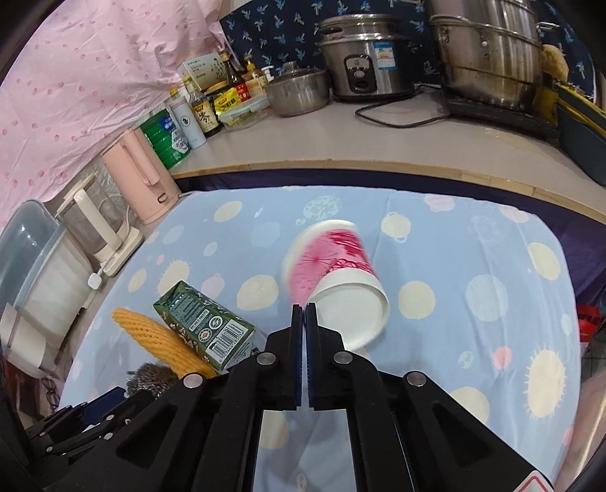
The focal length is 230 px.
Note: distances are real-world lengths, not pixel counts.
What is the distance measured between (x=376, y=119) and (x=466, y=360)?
0.41 m

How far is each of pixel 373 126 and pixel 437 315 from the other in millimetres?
363

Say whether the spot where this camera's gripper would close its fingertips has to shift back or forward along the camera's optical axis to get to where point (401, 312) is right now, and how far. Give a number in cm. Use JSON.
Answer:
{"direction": "forward", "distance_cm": 5.1}

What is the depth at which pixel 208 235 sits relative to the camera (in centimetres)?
33.0

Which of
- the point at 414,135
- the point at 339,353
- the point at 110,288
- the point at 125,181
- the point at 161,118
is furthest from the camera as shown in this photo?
the point at 161,118

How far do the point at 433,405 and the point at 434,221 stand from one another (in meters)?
0.22

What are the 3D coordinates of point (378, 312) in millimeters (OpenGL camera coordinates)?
(44, -35, -133)

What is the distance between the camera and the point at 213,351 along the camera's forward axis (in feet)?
0.48

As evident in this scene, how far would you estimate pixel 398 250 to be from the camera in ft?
0.72

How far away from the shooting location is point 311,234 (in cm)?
18.3

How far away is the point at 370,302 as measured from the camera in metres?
0.13

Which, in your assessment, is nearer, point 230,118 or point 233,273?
point 233,273

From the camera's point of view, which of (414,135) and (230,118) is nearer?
(414,135)

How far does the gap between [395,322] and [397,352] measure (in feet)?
0.09

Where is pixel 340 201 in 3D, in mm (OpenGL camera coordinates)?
(46, 68, -294)

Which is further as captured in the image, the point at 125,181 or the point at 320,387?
the point at 125,181

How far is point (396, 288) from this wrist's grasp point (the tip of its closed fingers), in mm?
103

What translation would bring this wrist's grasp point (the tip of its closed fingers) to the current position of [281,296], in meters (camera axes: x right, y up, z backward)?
(-0.023, -0.005, -0.096)

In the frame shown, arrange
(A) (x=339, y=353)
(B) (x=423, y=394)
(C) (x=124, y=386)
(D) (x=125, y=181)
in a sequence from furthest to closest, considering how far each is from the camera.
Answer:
(D) (x=125, y=181)
(C) (x=124, y=386)
(A) (x=339, y=353)
(B) (x=423, y=394)

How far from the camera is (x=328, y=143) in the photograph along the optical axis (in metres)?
0.37

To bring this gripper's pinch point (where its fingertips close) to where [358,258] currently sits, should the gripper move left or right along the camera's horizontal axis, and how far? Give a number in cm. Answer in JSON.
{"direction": "right", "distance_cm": 3.2}

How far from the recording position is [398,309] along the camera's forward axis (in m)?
0.18

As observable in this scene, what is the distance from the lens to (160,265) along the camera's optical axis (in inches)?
12.60

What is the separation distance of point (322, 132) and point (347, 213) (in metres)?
0.24

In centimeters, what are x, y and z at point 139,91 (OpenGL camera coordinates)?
(-56.0, 55.4, -49.6)

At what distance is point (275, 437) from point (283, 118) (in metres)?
0.67

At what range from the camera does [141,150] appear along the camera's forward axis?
0.39 metres
